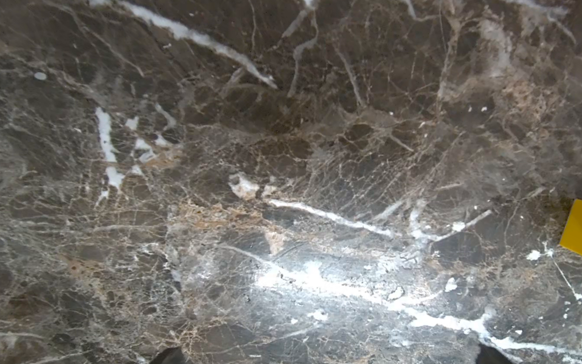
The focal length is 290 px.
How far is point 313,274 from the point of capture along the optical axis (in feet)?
0.60

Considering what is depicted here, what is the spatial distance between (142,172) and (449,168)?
179mm

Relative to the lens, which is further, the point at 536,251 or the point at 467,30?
the point at 536,251

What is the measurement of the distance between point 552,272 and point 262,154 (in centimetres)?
21.8

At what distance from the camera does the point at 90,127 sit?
0.552ft

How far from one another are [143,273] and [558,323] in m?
0.29

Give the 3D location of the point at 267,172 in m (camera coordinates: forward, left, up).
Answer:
(0.172, 0.012, 0.005)

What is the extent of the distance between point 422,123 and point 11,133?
218mm

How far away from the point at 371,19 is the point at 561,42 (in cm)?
11.8

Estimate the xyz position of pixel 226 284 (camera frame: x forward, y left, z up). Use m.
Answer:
(0.183, 0.038, -0.060)

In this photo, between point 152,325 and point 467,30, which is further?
point 152,325

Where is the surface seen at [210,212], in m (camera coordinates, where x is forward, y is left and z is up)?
(0.176, 0.045, -0.017)

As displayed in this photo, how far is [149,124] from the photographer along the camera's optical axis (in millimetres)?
168

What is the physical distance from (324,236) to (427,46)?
0.392 ft

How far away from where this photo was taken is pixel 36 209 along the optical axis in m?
0.17

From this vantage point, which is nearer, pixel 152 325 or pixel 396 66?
pixel 396 66

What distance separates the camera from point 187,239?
0.585 feet

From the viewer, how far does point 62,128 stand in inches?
6.63

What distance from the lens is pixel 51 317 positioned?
0.19 metres

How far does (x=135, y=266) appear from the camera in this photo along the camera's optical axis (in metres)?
0.18

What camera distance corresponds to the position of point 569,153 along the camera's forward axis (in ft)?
0.56
